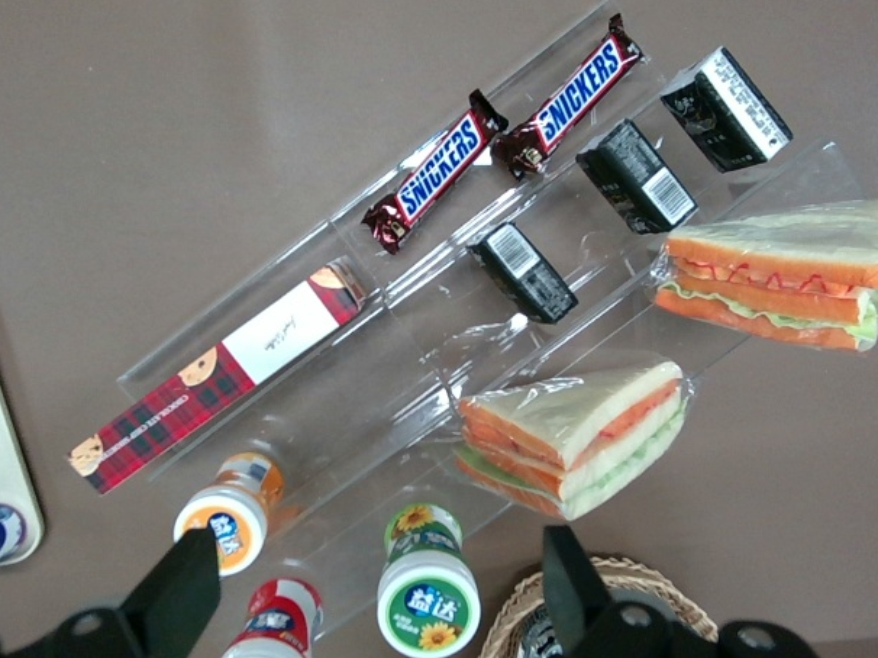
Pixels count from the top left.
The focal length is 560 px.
[request] As seen by the hand camera, should the hand move up or down to line up on the green-lidded cup located at [429, 602]?
[reply] down
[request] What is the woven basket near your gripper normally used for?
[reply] It is used for holding or carrying small items.
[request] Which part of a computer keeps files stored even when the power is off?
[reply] The storage drive, such as an SSD
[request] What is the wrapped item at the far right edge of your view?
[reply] A sandwich
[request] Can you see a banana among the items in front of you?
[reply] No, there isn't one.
[request] What side-to-side motion aligns the claw with the green-lidded cup located at [429, 602]? Give it in inches.
[reply] right: 0.5
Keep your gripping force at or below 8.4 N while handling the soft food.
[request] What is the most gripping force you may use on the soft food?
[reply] 8.4 N
[request] Distance from the jaw tips to the green-lidded cup located at [429, 602] along the approach axis? Give it in inches.
[reply] 4.9
